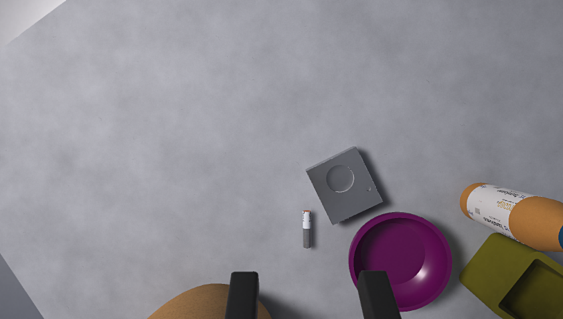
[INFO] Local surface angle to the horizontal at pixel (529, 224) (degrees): 71
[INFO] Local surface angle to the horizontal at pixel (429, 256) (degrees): 39
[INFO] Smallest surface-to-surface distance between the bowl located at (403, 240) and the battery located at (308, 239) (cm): 4.5
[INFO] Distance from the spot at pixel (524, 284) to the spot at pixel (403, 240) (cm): 14.5
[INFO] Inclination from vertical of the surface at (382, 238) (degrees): 90
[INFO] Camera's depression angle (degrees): 85
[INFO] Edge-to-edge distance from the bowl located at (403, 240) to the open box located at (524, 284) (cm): 3.0
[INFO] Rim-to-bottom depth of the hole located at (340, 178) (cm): 0.5
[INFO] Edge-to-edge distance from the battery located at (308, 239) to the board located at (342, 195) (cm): 1.6
